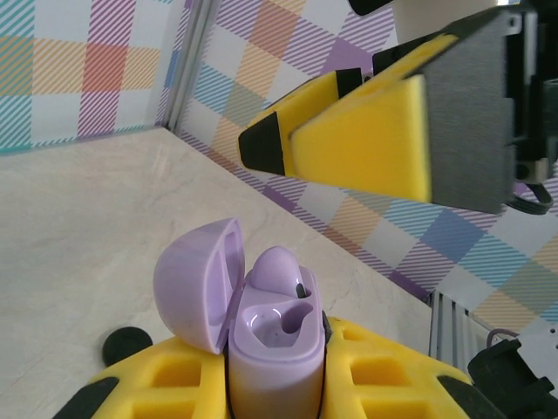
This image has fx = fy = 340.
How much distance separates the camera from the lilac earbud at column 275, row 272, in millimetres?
86mm
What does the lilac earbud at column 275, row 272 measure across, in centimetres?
1.2cm
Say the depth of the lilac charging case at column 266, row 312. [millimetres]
77mm
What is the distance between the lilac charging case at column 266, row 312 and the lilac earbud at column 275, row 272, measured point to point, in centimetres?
1.2cm
